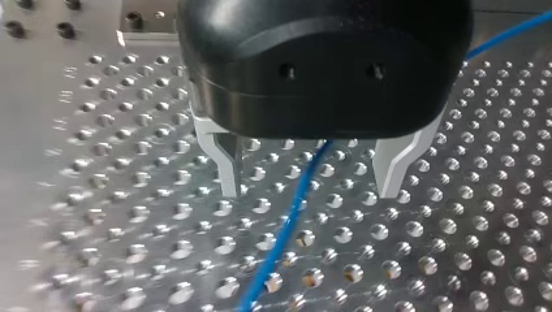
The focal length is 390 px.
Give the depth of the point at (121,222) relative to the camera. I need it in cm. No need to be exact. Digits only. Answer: 19
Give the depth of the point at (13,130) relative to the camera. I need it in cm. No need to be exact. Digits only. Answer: 21
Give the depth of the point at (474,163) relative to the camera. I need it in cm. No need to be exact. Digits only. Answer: 25
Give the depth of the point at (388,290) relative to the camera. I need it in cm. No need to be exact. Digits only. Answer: 19
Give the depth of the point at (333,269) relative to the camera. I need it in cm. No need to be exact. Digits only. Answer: 19
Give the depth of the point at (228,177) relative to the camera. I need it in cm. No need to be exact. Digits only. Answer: 16
